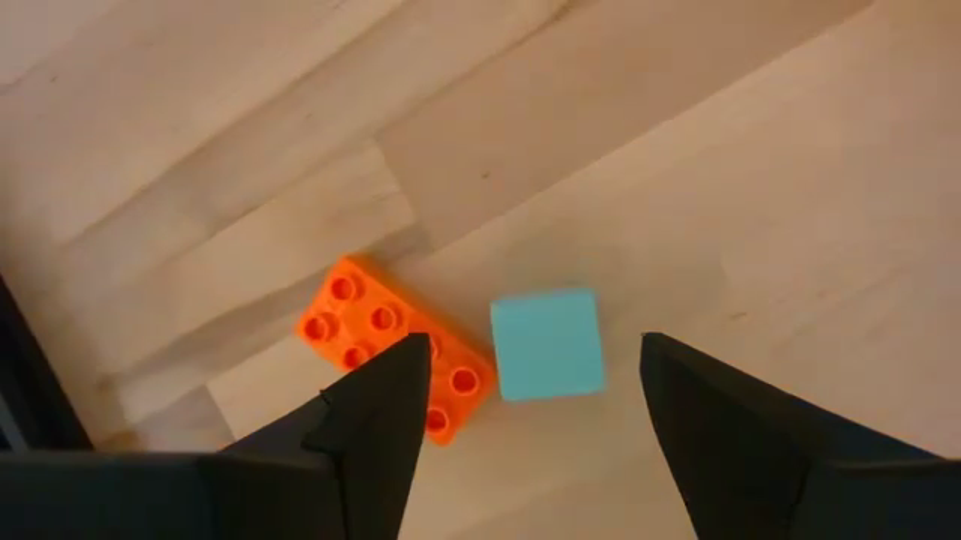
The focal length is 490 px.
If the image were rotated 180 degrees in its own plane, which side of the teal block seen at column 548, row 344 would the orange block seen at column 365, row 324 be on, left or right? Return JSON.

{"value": "right"}

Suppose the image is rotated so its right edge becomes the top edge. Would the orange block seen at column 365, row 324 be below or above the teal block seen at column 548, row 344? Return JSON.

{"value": "below"}

